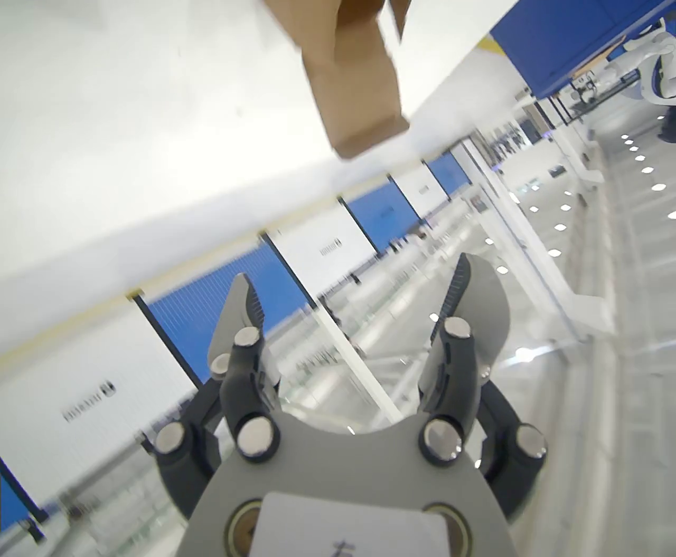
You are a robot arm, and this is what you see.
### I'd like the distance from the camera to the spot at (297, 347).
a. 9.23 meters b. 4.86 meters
b

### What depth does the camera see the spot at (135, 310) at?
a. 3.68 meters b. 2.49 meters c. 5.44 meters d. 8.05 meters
b

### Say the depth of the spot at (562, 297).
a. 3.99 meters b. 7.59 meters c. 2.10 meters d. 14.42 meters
a

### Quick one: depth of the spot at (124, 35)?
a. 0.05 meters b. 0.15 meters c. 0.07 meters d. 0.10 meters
b

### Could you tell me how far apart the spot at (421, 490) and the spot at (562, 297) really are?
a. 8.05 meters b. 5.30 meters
b

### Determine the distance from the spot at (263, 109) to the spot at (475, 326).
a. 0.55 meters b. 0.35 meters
b

